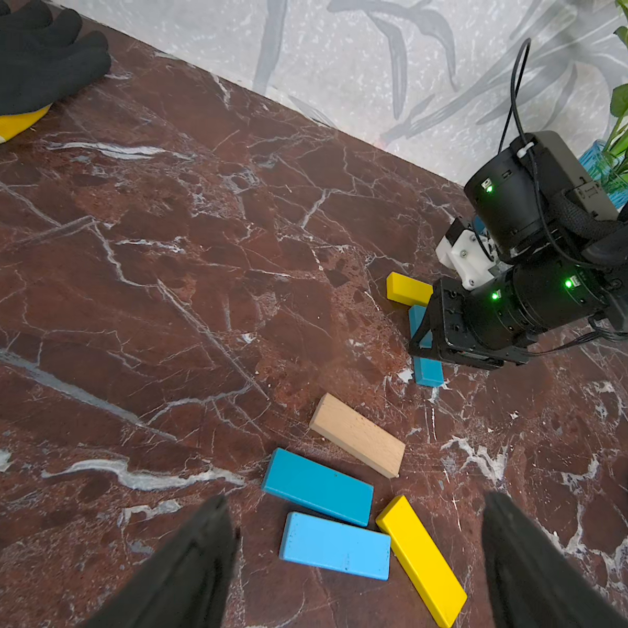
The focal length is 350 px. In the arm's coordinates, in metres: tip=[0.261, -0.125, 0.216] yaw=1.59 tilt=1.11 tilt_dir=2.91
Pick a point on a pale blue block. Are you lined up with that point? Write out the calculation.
Pale blue block: pixel (324, 544)
Where the gripper would land if lowered vertically: (225, 542)
Error right in the picture ≈ 0.071 m
Error up in the picture ≈ 0.000 m
Picture right, in the arm's axes = (cos(yaw), sin(yaw)) = (cos(1.59), sin(1.59)) = (-0.019, 1.000)
Picture up, in the arm's axes = (-sin(yaw), cos(yaw)) = (-1.000, -0.019)
Move = error right × picture right + error up × picture up = 0.071 × (-0.019, 1.000) + 0.000 × (-1.000, -0.019) = (-0.001, 0.071) m
New position = tip + move = (0.261, -0.125) + (-0.001, 0.071) = (0.260, -0.054) m
Distance to move = √((-0.001)² + 0.071²) = 0.071 m
Lined up (within 0.02 m)? 0.071 ≥ 0.02, so no
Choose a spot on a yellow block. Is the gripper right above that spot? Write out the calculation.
Yellow block: pixel (412, 544)
Where the gripper would land if lowered vertically: (225, 542)
Error right in the picture ≈ 0.150 m
Error up in the picture ≈ 0.001 m
Picture right, in the arm's axes = (cos(yaw), sin(yaw)) = (cos(1.59), sin(1.59)) = (-0.019, 1.000)
Picture up, in the arm's axes = (-sin(yaw), cos(yaw)) = (-1.000, -0.019)
Move = error right × picture right + error up × picture up = 0.150 × (-0.019, 1.000) + 0.001 × (-1.000, -0.019) = (-0.004, 0.150) m
New position = tip + move = (0.261, -0.125) + (-0.004, 0.150) = (0.257, 0.025) m
Distance to move = √((-0.004)² + 0.150²) = 0.150 m
Lined up (within 0.02 m)? 0.150 ≥ 0.02, so no
